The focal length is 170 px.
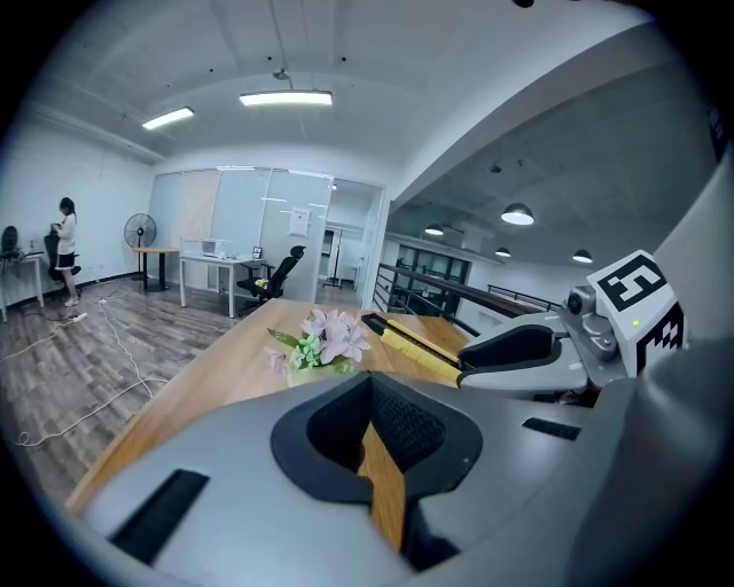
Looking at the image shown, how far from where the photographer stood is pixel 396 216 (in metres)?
5.00

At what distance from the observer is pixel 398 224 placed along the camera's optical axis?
507.4cm

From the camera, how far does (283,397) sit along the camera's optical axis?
67mm

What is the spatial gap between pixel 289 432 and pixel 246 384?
39.1cm

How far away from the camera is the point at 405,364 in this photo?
0.51 m

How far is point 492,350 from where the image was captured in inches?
5.71

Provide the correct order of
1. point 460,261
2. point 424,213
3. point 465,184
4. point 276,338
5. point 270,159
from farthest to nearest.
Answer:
point 460,261 > point 424,213 > point 465,184 > point 270,159 > point 276,338

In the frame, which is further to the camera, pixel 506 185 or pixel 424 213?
pixel 424 213

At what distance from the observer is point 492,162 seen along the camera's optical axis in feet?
7.23

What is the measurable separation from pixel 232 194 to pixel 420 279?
11.965ft

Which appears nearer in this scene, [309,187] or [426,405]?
[426,405]

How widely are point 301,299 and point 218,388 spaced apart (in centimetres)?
301.7

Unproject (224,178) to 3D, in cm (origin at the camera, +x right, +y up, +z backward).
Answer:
(-277.9, 220.0, -244.7)

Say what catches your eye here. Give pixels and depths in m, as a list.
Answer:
- knife [418, 344]: 0.144 m

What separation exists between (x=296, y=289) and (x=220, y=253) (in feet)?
4.65

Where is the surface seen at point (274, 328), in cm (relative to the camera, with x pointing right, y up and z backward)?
(-33.4, -13.7, -57.8)

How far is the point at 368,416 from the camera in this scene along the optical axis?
9.4cm

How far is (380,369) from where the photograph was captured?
0.47 metres
